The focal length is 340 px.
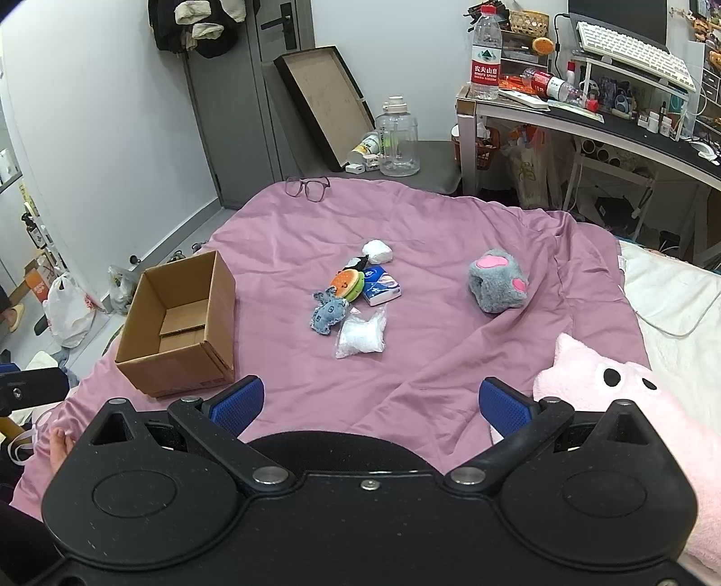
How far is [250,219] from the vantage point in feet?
2.405

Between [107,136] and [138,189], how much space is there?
0.323 metres

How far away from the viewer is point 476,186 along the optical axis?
94.1cm

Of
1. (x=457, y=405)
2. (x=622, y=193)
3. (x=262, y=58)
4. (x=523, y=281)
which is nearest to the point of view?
(x=457, y=405)

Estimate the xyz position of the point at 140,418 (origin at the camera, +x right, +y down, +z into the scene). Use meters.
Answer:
(-0.060, 0.031, 0.069)

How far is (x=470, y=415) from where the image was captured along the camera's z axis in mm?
356

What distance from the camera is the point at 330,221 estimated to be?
0.694 metres

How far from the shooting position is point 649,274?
1.678 feet

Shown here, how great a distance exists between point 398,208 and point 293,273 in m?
0.263

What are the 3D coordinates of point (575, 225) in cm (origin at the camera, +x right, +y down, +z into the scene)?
(41.6, -14.5, 57.9)

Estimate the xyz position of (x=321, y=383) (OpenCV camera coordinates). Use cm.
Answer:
(-6.1, 10.8, 41.1)

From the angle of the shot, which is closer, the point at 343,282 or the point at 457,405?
the point at 457,405

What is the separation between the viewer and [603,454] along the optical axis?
53mm

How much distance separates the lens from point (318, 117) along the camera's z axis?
2.957 feet

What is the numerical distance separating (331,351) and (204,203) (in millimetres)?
1641

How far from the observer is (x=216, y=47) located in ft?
3.366

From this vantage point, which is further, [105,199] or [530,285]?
[105,199]

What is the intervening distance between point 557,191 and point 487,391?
102.5 centimetres

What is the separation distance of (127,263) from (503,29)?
1782mm

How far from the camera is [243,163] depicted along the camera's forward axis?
155.9 centimetres

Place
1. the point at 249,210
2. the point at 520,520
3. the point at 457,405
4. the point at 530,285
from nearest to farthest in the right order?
the point at 520,520
the point at 457,405
the point at 530,285
the point at 249,210

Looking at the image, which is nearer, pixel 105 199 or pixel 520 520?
pixel 520 520

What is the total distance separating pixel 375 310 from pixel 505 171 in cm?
88.1
